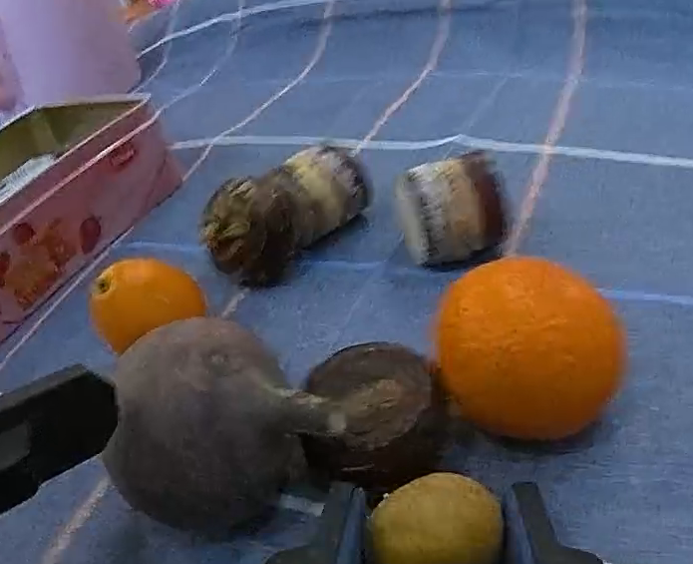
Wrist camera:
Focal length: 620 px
Q: When you look at this photo, can you tell me which of the two, the spot at <641, 373> or the spot at <241, 299>, is positioned farther away from the camera that took it?
A: Of the spot at <641, 373> and the spot at <241, 299>, the camera is farther from the spot at <241, 299>.
Q: The spot at <48, 490> is how far from the camera?
A: The camera is separated from the spot at <48, 490> by 0.161 m.
Q: Estimate the camera's range to the spot at <324, 166>.
A: The spot at <324, 166> lies at roughly 0.220 m from the camera.
Q: Along the viewing direction, how far away is the spot at <92, 498>?
A: From the lens, the spot at <92, 498> is about 0.155 m away.
